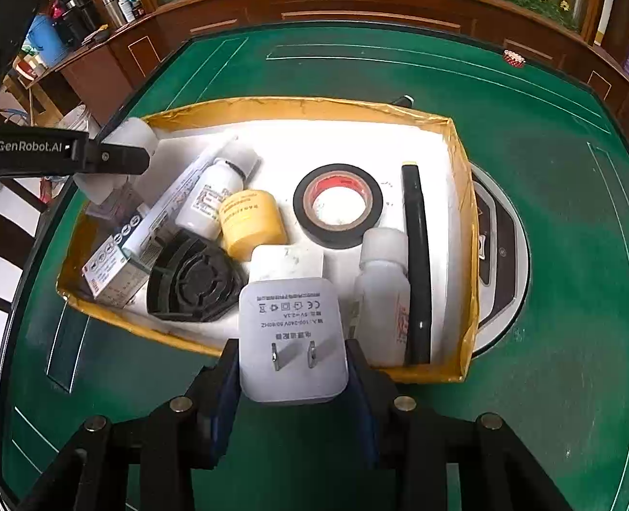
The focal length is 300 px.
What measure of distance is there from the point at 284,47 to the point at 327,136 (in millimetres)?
258

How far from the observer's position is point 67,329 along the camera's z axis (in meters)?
0.202

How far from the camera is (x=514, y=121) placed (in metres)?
0.264

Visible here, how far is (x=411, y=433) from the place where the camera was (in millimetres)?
60

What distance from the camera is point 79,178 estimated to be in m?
0.144

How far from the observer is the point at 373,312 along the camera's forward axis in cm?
15.3

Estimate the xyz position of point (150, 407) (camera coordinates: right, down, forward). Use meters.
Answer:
(-0.117, 0.110, 0.170)

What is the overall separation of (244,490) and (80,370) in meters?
0.174

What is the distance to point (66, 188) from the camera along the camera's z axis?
0.905 ft

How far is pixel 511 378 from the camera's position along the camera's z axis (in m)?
0.158

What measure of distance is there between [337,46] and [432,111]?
19.2 centimetres

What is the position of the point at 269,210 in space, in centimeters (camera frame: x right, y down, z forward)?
(-2.8, -2.8, 18.3)

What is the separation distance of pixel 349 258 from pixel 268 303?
96 mm

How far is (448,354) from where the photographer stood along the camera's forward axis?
14.9 centimetres

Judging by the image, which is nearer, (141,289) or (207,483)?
(207,483)

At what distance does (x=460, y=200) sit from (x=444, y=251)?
0.037m

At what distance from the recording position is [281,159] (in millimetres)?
235

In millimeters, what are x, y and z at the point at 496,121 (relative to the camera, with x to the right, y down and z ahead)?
(208, -153, 264)

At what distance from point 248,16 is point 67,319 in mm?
1224

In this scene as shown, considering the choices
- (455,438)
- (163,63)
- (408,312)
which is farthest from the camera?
(163,63)

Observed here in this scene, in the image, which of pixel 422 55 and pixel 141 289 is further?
pixel 422 55

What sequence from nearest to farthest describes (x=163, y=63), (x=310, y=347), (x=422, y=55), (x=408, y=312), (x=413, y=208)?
1. (x=310, y=347)
2. (x=408, y=312)
3. (x=413, y=208)
4. (x=422, y=55)
5. (x=163, y=63)

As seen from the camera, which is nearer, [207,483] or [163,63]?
[207,483]
